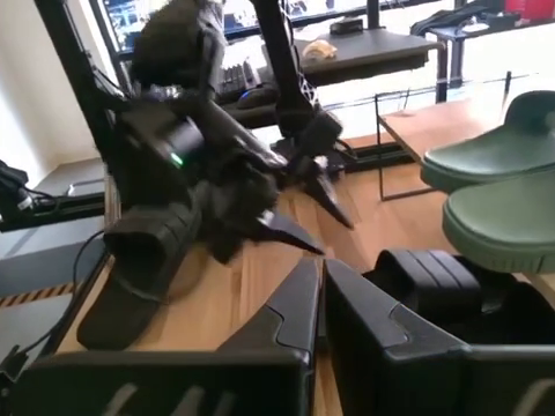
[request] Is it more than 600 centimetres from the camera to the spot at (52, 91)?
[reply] No.
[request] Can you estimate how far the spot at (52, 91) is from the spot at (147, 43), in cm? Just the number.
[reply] 348.3
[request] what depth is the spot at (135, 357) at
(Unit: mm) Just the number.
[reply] 35
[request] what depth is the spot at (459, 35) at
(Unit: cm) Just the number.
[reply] 216.0
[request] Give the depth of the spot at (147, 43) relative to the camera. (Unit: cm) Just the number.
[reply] 33.9
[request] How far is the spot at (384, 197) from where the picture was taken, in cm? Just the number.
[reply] 63.7
